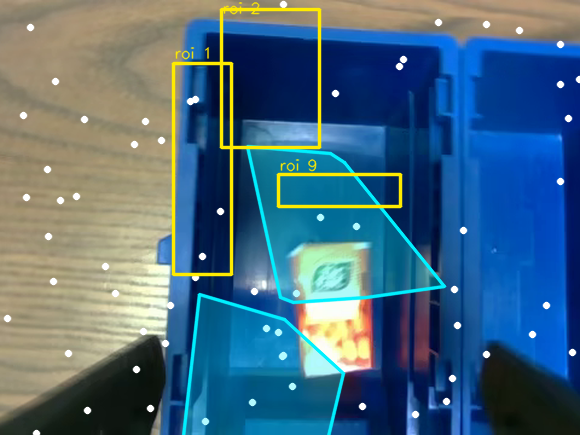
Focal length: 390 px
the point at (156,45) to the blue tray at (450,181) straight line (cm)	18.2
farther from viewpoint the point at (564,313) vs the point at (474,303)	point at (564,313)
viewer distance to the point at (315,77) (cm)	16.4
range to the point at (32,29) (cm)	22.9
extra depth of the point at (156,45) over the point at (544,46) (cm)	8.9
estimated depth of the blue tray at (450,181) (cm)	13.1
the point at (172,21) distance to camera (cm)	22.7
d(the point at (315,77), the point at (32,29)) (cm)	17.5
